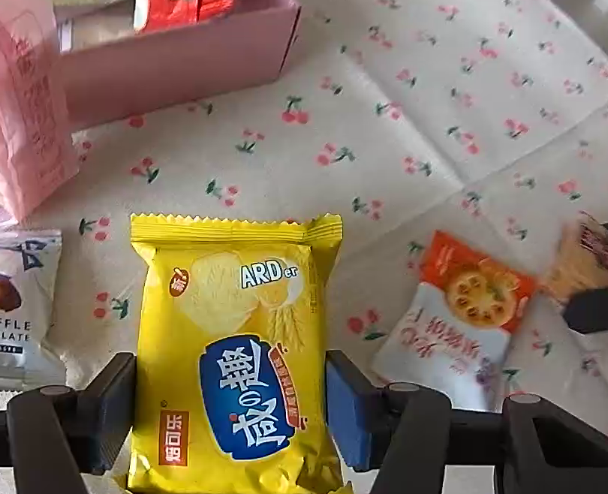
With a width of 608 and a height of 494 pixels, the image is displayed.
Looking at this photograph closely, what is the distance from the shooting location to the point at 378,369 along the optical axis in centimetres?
19.7

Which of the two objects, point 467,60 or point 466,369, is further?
point 467,60

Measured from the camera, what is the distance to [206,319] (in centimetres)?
14.5

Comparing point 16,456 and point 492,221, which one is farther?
point 492,221

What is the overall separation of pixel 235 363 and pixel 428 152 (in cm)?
16.1

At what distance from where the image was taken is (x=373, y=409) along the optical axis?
0.11 metres

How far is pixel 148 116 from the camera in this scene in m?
0.23

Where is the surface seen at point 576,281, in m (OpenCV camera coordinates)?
(0.106, 0.014, 0.198)

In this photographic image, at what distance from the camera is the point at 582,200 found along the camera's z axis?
10.78 inches

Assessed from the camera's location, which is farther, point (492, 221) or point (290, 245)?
point (492, 221)

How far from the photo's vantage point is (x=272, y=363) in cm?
14.1

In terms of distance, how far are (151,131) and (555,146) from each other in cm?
21.5

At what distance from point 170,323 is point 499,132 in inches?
8.35

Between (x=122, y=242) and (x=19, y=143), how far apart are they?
0.191 feet

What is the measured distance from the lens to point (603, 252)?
204 mm

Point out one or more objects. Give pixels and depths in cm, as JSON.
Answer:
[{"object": "truffle chocolate pack", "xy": [4, 311], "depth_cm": 15.6}, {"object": "pink bag", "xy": [8, 97], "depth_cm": 13.9}, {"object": "yellow biscuit pack", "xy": [237, 356], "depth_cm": 14.1}]

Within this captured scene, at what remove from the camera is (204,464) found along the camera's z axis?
0.13m

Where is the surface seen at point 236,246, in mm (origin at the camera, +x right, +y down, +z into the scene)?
(-19, 0, 156)
